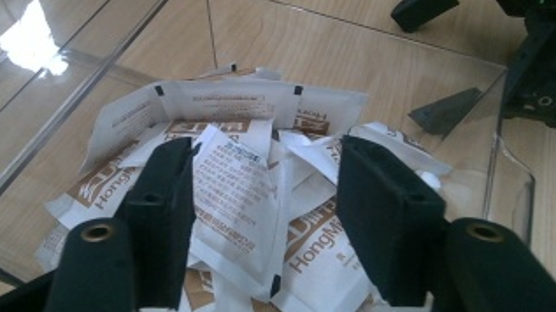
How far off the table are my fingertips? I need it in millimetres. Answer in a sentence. I'd estimate 110 millimeters.
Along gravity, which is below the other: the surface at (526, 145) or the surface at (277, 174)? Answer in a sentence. The surface at (526, 145) is lower.
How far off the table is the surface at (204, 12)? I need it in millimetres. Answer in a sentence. It's 86 millimeters up.
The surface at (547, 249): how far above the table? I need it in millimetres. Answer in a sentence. Its height is 0 millimeters.
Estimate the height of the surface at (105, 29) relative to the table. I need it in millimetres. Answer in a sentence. Its height is 102 millimeters.
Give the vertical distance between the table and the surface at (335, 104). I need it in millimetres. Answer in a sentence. It's 62 millimeters up.
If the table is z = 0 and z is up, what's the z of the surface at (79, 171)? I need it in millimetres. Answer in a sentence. Its height is 53 millimeters.
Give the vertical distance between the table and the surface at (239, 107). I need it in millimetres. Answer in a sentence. Its height is 58 millimeters.
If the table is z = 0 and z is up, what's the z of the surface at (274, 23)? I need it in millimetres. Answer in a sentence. Its height is 91 millimeters.
